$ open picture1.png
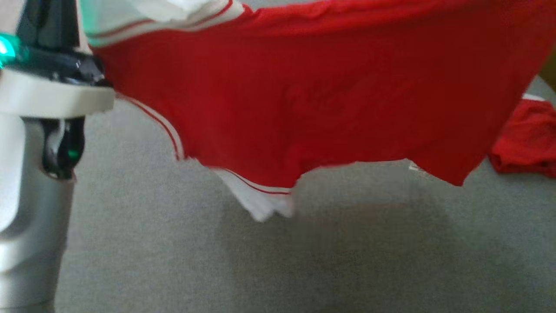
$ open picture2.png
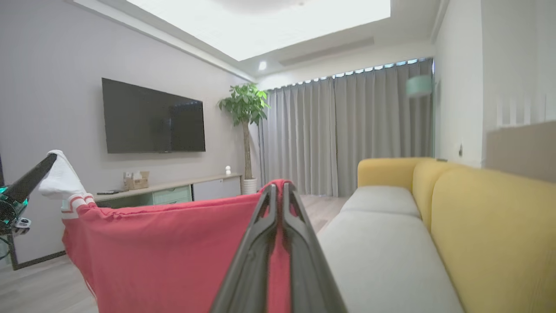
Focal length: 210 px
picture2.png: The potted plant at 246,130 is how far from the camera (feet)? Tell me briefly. In camera coordinates, the potted plant at 246,130 has a depth of 12.3 feet.
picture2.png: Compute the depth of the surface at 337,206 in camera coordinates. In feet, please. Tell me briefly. Looking through the camera, the surface at 337,206 is about 10.0 feet away.
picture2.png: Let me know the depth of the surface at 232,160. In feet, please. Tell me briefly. The surface at 232,160 is at a depth of 12.3 feet.
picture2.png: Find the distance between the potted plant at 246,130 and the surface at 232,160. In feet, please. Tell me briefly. Straight-line distance, the potted plant at 246,130 to the surface at 232,160: 1.9 feet.
